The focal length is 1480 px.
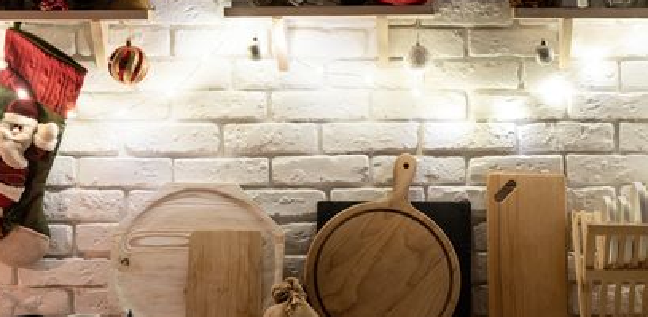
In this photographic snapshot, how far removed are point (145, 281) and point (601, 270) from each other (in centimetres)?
111

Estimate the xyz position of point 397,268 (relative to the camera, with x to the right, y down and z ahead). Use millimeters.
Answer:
(176, 264, 3568)

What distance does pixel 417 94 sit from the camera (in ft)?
12.2

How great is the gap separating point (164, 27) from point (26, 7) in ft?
1.18

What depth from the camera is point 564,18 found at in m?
3.55

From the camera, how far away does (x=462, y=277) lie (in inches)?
142

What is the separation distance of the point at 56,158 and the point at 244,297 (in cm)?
59

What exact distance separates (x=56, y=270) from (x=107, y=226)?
0.17 m

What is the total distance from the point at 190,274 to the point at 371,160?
0.53 m

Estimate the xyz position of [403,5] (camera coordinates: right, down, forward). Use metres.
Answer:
(0.18, -0.35, 3.44)

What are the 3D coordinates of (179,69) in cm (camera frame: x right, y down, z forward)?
(-36, -22, 371)

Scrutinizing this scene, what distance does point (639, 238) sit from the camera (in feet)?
11.2

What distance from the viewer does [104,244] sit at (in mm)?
3711

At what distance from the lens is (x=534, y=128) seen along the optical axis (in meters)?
3.71

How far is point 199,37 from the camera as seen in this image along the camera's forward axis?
3.70 m

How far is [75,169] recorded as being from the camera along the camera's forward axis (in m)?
3.71

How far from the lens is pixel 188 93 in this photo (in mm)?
3707

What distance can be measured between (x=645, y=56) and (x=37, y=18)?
150 cm
